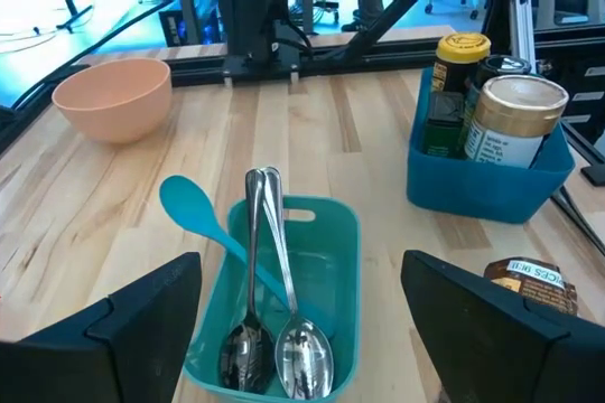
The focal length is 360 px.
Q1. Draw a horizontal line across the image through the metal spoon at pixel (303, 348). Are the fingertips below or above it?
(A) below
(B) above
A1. B

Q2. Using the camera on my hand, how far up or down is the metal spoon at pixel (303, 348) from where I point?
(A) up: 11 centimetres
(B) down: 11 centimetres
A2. B

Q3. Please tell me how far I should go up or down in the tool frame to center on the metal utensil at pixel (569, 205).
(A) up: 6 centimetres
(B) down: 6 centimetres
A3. B

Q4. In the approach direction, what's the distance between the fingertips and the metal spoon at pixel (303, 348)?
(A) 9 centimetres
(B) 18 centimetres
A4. A

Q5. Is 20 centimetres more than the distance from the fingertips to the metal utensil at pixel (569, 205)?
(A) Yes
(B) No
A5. B

